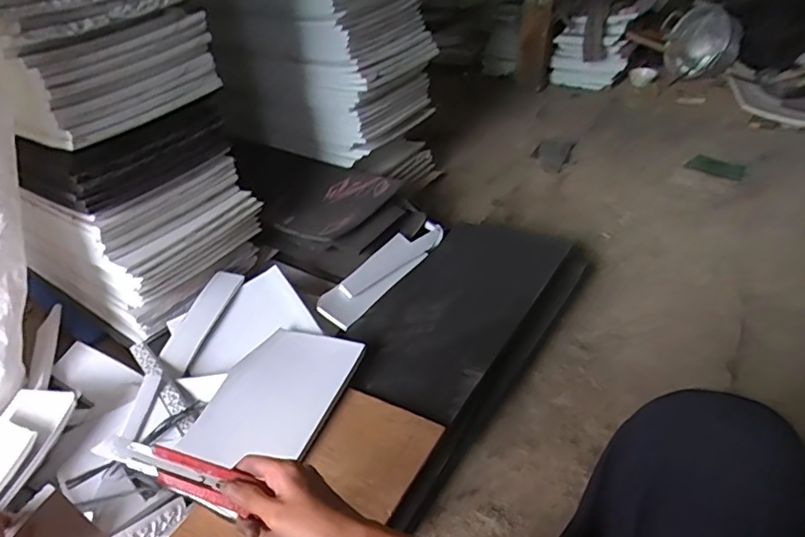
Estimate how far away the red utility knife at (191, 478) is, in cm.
43.8
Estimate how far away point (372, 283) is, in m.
1.05
